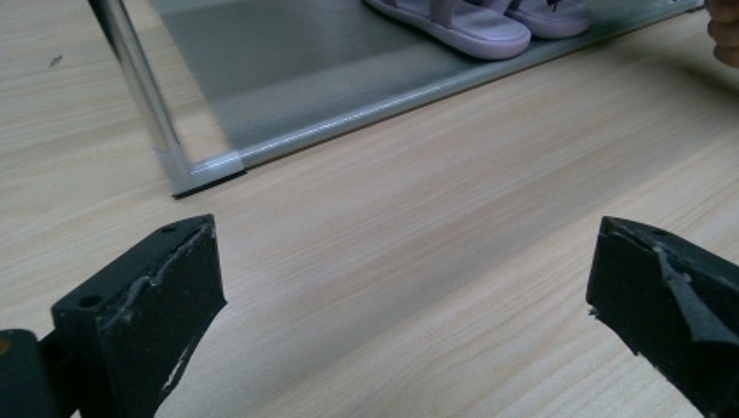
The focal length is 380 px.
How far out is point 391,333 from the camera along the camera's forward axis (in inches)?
5.80

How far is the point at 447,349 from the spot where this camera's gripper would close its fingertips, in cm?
5.9

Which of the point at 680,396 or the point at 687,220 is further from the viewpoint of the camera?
the point at 687,220

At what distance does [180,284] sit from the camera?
7.5cm

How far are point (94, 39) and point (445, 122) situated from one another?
0.27 metres

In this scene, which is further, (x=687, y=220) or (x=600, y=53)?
(x=600, y=53)

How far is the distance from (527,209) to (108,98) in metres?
0.26

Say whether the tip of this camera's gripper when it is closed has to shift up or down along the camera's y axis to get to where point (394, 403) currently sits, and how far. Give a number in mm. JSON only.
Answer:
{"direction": "down", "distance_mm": 60}

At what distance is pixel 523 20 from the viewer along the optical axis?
0.29 metres

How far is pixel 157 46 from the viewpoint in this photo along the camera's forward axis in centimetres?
27.4

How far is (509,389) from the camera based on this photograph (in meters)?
0.14

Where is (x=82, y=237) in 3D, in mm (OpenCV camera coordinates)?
(-130, 13, 170)

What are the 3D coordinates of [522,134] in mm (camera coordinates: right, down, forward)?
(91, -45, 226)

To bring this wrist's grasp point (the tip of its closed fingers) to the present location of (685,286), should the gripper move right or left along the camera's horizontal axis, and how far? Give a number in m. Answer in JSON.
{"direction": "right", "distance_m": 0.046}

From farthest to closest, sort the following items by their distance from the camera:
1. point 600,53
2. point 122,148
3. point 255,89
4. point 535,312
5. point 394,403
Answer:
point 600,53
point 255,89
point 122,148
point 535,312
point 394,403

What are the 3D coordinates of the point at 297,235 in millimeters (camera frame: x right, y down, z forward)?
(-33, 12, 174)

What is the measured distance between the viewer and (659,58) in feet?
0.96

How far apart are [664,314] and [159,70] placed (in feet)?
0.96

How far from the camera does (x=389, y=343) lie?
14.5 centimetres

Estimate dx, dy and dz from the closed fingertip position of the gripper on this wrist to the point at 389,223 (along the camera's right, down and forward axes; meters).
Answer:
(0.000, -0.001, 0.067)

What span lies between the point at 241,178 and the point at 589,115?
21.7 centimetres

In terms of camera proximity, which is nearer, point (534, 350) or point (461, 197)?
point (534, 350)

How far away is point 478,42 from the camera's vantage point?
248 mm

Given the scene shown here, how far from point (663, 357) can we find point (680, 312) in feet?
0.04

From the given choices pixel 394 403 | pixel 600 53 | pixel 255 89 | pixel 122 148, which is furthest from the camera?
pixel 600 53

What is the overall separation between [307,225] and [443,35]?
17.7 cm

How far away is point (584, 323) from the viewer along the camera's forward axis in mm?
153
